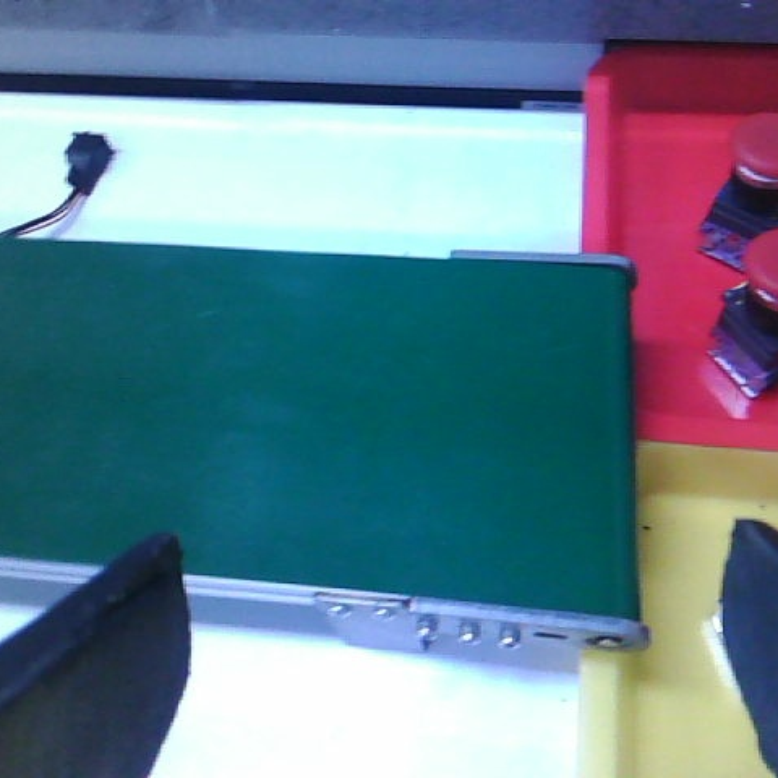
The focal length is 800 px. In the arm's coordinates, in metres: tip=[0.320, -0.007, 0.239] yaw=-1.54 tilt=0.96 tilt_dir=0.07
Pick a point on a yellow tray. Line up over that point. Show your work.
Yellow tray: pixel (662, 713)
Going straight down, the gripper lands at: (500, 764)
Gap right in the image ~ 0.062 m
Gap up in the image ~ 0.026 m
Image right, in the arm's axes = (cos(yaw), sin(yaw)) = (cos(-1.54), sin(-1.54)) = (0.031, -1.000)
Image up, in the arm's axes = (-sin(yaw), cos(yaw)) = (1.000, 0.031)
Move = gap right * image right + gap up * image up = 0.062 * (0.031, -1.000) + 0.026 * (1.000, 0.031) = (0.028, -0.061) m
New position = tip + move = (0.320, -0.007) + (0.028, -0.061) = (0.348, -0.068) m
Distance to move = sqrt(0.028**2 + (-0.061)**2) = 0.067 m
Lined up already (within 0.02 m)? 0.067 >= 0.02, so no
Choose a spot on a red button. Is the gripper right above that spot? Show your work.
Red button: pixel (773, 145)
Going straight down, the gripper lands at: (500, 764)
Gap right in the image ~ 0.134 m
Gap up in the image ~ 0.244 m
Image right, in the arm's axes = (cos(yaw), sin(yaw)) = (cos(-1.54), sin(-1.54)) = (0.031, -1.000)
Image up, in the arm's axes = (-sin(yaw), cos(yaw)) = (1.000, 0.031)
Move = gap right * image right + gap up * image up = 0.134 * (0.031, -1.000) + 0.244 * (1.000, 0.031) = (0.248, -0.126) m
New position = tip + move = (0.320, -0.007) + (0.248, -0.126) = (0.568, -0.133) m
Distance to move = sqrt(0.248**2 + (-0.126)**2) = 0.278 m
Lined up (within 0.02 m)? 0.278 >= 0.02, so no
